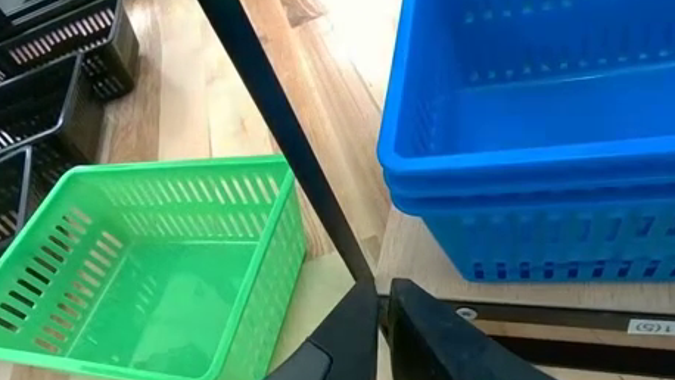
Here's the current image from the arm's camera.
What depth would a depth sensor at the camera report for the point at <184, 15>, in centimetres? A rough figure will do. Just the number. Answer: 58
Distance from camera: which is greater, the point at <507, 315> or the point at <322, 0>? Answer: point at <322, 0>
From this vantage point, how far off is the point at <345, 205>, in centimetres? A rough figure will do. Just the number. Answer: 29
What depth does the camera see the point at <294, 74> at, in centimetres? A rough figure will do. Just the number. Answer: 41
